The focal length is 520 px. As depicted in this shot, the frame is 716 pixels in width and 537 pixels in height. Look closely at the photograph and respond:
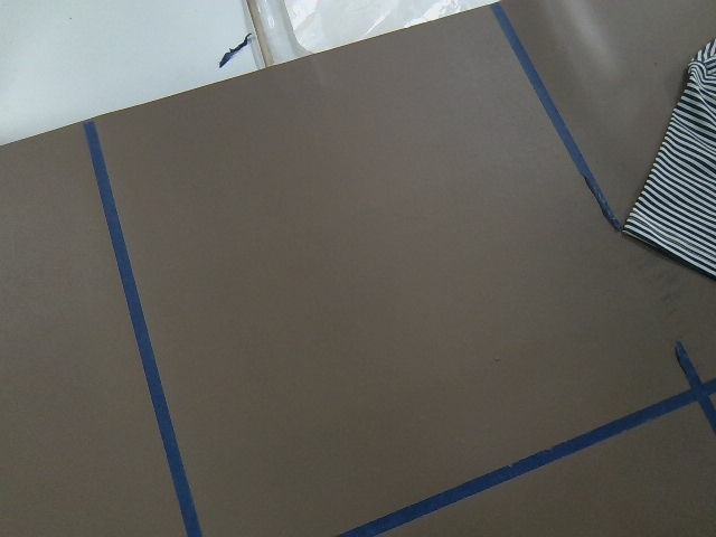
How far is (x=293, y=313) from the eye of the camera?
0.423 metres

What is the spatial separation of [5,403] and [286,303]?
0.227 m

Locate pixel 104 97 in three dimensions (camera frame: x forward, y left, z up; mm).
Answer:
(585, 286, 196)

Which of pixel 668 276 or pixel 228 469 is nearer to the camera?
pixel 228 469

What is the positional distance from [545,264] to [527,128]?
13.1 centimetres

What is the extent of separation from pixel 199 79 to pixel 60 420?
38.9 centimetres

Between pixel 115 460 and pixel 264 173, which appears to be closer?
pixel 115 460

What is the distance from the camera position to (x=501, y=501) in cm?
38.8

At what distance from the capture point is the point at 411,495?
1.272 ft

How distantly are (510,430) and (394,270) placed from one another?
15.5cm

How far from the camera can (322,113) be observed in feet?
1.560

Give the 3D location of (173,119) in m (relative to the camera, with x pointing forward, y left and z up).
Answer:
(0.469, 0.166, 0.138)

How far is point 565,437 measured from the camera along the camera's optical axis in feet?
1.318

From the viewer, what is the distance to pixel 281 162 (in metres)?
0.460

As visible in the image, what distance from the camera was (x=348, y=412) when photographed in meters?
0.403

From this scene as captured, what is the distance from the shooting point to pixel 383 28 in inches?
24.20

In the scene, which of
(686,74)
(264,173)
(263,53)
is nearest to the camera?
(264,173)

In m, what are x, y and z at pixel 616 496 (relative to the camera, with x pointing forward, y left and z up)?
(0.391, -0.195, -0.169)

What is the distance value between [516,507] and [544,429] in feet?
0.203

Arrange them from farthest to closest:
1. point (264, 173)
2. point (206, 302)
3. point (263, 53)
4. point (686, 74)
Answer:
1. point (263, 53)
2. point (686, 74)
3. point (264, 173)
4. point (206, 302)

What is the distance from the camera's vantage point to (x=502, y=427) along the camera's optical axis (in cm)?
40.3

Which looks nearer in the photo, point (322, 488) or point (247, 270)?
point (322, 488)

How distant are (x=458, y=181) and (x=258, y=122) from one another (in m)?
0.187
